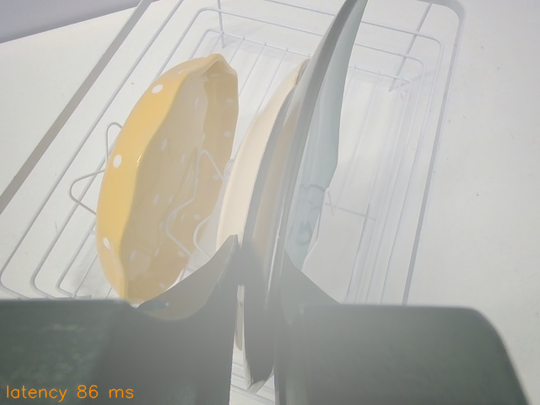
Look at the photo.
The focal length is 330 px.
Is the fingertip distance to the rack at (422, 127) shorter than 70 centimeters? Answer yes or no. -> Yes
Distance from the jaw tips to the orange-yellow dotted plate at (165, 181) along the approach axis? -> For the fingertips to be even with the orange-yellow dotted plate at (165, 181), the arm must advance 7.2 centimeters.
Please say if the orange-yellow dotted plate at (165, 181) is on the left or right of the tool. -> The lateral correction needed for the orange-yellow dotted plate at (165, 181) is to the left.
